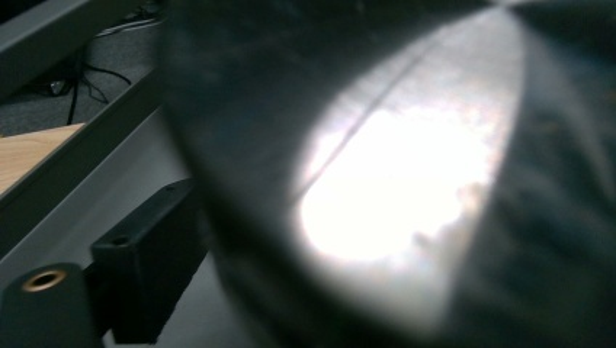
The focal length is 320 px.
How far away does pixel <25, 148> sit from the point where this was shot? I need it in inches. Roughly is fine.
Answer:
~17in
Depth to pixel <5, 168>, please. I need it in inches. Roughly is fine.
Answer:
~16in
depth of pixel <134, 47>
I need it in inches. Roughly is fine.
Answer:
~73in
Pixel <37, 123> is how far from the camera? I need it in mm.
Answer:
~1486mm
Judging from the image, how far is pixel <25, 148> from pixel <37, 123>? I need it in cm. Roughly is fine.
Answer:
~139cm
